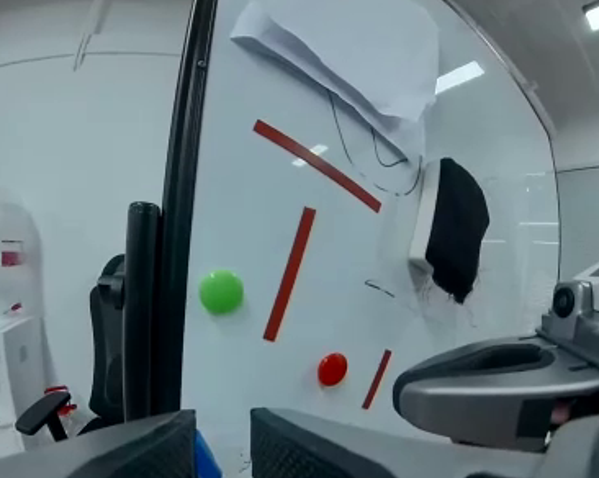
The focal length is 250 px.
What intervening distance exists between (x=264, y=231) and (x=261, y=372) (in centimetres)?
10.6

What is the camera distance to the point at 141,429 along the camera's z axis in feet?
0.17

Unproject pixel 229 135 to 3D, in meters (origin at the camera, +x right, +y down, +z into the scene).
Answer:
(-0.045, -0.075, 0.170)

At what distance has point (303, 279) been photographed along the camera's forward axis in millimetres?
191

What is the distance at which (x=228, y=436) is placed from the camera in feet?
0.49

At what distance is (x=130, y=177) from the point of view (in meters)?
0.92

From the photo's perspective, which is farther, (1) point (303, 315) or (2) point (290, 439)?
(1) point (303, 315)

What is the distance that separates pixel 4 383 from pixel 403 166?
1253 millimetres

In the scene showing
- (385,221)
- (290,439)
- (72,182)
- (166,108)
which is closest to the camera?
(290,439)

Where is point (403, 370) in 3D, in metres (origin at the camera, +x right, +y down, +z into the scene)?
(0.121, 0.136, 0.250)

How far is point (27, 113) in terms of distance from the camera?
0.70 m

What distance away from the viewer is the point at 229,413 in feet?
0.50

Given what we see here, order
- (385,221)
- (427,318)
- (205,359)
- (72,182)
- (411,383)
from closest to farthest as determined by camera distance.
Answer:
1. (411,383)
2. (205,359)
3. (385,221)
4. (427,318)
5. (72,182)

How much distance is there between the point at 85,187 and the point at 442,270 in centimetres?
122.1

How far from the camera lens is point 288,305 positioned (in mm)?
183

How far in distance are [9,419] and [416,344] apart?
4.226 feet

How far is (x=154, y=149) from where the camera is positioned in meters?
0.99

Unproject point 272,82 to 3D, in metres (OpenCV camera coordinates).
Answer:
(-0.015, -0.126, 0.192)

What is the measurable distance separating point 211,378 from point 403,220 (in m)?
0.23

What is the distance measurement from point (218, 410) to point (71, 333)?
1086 mm

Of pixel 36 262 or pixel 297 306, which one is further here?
pixel 36 262

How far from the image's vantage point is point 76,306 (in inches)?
28.68
